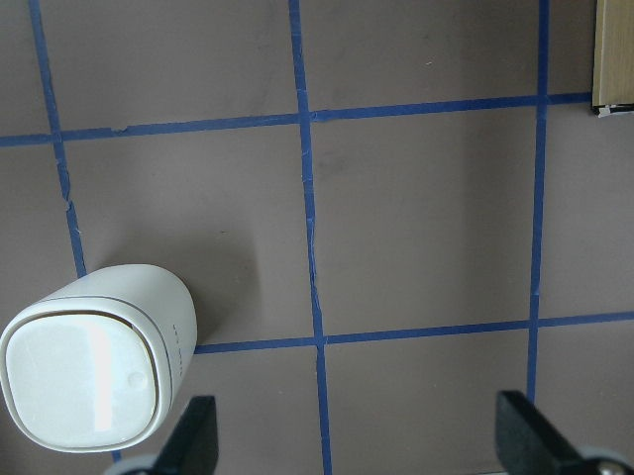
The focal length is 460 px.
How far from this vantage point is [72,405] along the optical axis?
1.188 ft

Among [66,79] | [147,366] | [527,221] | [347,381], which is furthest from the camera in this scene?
[347,381]

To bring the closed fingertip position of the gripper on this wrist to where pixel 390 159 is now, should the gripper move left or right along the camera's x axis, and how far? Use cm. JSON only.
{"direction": "right", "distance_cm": 5.7}

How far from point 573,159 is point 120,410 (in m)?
0.480

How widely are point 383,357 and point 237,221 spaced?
0.220 metres

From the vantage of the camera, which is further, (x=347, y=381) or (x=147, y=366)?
(x=347, y=381)

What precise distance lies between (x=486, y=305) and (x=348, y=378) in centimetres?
17.3

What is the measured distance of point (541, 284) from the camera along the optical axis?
0.495 m

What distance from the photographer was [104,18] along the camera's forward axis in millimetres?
423

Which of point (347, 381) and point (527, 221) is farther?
point (347, 381)

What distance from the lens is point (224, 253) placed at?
18.80 inches

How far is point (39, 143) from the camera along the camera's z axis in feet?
1.461

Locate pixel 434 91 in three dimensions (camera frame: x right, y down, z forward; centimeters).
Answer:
(10.9, -14.0, 44.7)

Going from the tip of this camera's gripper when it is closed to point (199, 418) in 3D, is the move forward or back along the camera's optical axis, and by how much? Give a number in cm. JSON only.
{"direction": "back", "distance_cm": 3.1}

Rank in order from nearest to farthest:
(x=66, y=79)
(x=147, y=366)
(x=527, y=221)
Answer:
(x=147, y=366) < (x=66, y=79) < (x=527, y=221)

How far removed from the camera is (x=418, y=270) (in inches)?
19.20

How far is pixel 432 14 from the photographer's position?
1.415 ft

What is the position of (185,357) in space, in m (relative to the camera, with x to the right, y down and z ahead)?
(-0.127, 0.114, 0.424)

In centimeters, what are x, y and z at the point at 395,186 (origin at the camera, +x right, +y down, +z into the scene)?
(7.4, -4.9, 46.7)

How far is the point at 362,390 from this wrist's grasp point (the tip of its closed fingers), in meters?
0.378

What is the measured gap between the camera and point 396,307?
0.496 metres

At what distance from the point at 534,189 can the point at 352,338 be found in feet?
0.814

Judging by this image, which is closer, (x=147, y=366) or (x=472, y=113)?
(x=147, y=366)

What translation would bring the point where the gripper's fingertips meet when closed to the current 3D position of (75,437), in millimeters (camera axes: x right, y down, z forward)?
(-211, 105, 209)

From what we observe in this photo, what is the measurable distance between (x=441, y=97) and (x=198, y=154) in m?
0.246

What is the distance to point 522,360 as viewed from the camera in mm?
515

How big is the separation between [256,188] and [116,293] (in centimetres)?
16.4
